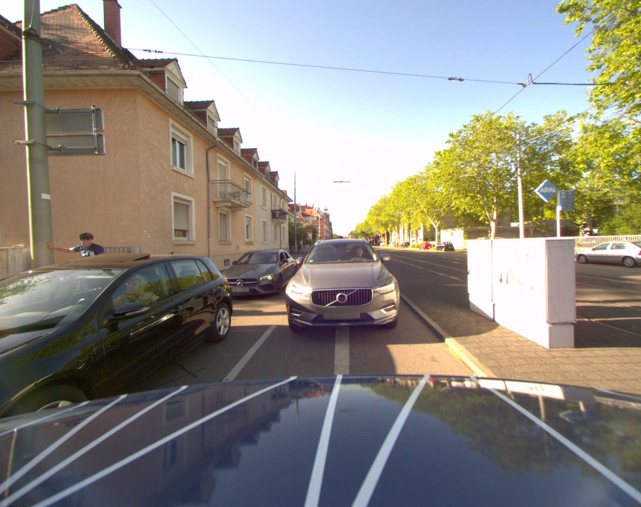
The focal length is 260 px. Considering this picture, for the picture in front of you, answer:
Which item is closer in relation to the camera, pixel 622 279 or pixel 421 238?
pixel 622 279

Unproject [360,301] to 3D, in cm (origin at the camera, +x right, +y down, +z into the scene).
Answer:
(59, 70, 373)

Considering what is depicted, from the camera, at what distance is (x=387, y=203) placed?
241ft

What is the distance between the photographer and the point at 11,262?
20.8 ft

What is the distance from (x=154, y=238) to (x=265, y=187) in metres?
15.5

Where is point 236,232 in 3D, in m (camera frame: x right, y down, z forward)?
(-5.66, -1.43, 18.09)

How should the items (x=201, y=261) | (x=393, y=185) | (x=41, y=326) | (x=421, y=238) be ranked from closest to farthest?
(x=41, y=326) → (x=201, y=261) → (x=393, y=185) → (x=421, y=238)

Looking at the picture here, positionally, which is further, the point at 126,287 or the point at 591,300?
the point at 591,300

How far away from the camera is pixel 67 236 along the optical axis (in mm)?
9872

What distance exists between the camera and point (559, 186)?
25074 millimetres

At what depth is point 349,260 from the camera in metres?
7.18

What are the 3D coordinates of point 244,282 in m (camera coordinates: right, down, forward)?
(-2.13, 0.81, 7.54)

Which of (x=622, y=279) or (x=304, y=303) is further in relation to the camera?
(x=622, y=279)

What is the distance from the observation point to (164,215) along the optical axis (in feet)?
36.6

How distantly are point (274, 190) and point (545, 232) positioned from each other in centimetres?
4467

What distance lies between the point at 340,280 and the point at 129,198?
9211 millimetres

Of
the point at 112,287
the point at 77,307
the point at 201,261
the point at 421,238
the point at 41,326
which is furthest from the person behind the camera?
the point at 421,238

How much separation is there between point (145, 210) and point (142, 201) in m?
0.35

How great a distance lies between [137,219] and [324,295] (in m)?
9.02

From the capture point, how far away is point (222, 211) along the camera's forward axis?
16282 mm

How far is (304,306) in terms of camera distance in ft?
13.0

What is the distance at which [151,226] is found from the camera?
34.2 feet

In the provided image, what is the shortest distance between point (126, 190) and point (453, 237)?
47.6 meters
